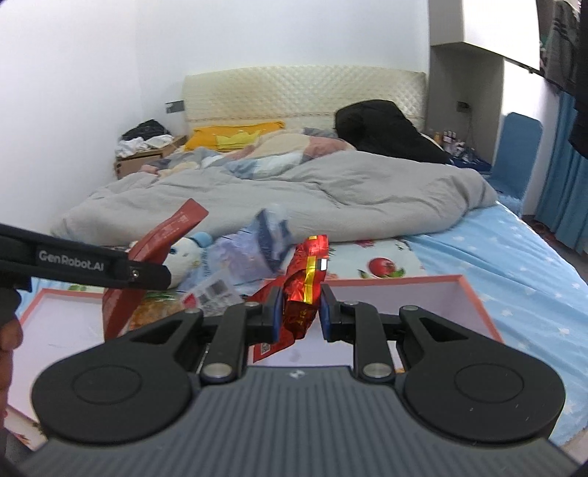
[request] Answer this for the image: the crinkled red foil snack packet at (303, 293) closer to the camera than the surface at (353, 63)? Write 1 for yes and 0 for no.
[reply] 1
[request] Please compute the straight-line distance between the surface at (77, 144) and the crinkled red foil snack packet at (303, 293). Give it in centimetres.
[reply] Approximately 178.5 cm.
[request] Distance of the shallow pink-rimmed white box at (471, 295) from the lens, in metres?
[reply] About 0.356 m from the camera.
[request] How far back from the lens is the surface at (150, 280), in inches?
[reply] 6.1 in, roughly.
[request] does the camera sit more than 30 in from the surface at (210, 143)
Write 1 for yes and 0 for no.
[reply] 1
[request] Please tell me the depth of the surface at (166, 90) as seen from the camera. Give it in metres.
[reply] Roughly 1.816 m from the viewpoint.
